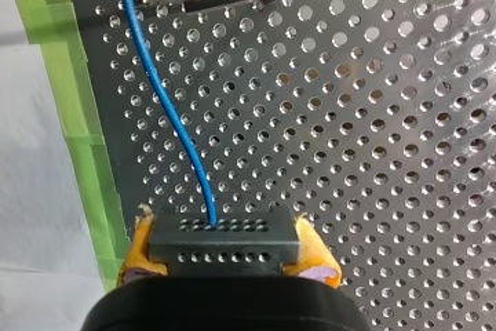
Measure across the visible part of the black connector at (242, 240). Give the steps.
Physical size: about 4.1 cm
Edges: (149, 240), (298, 240)
Size in pixels = 298 - 149 = 149 px
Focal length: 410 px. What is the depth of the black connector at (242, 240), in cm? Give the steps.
Distance from the camera = focal length * physical size / size in pixels = 410 * 4.1 / 149 = 11.3 cm
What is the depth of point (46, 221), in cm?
43.2
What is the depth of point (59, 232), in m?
0.429
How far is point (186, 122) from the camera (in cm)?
33.3
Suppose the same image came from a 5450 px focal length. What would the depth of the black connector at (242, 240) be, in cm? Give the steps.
Distance from the camera = focal length * physical size / size in pixels = 5450 * 4.1 / 149 = 150.0 cm
